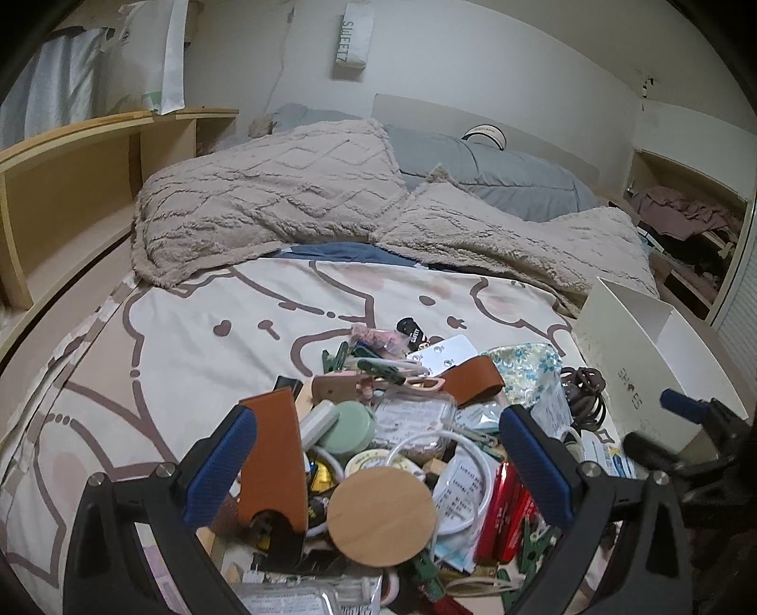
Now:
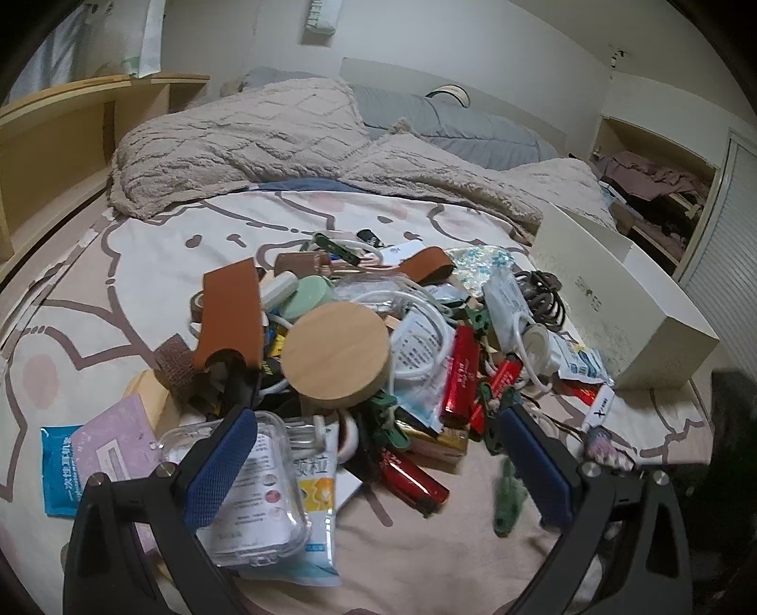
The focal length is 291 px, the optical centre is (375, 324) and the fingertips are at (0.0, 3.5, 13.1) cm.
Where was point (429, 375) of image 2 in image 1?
[470, 525]
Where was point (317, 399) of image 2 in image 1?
[364, 563]
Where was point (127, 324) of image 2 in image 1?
[157, 436]
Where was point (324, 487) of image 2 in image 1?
out of view
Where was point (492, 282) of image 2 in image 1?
[541, 401]
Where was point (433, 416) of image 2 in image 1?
[467, 557]
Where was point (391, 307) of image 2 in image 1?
[437, 449]
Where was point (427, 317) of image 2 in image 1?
[472, 457]
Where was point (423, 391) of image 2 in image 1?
[462, 538]
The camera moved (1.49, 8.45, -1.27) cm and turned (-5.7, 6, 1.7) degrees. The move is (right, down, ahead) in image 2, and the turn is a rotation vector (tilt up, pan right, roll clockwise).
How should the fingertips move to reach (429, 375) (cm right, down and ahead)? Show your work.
Match in image 1: (470, 525)
Lens distortion: too large to triangulate
Estimated depth ~ 19.3 cm
Right of the camera = (x - centre x) * depth / focal length = (429 - 375) * 19.3 / 291 = 3.6 cm
Down from the camera = (y - centre y) * depth / focal length = (375 - 324) * 19.3 / 291 = 3.4 cm
From the fingertips = (right, down, depth) - fingertips = (3.6, 3.4, 19.3) - (0.0, 3.5, 13.1) = (3.6, -0.1, 6.2) cm
Between the fingers? no
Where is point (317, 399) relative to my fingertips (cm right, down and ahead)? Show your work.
Match in image 1: (364, 563)
Lens distortion: too large to triangulate
Estimated depth ~ 14.9 cm
Right of the camera ~ -3.1 cm
Down from the camera ~ 4.0 cm
From the fingertips = (right, down, depth) - fingertips = (-3.1, 4.0, 14.9) - (0.0, 3.5, 13.1) = (-3.1, 0.5, 1.8) cm
Between the fingers? no
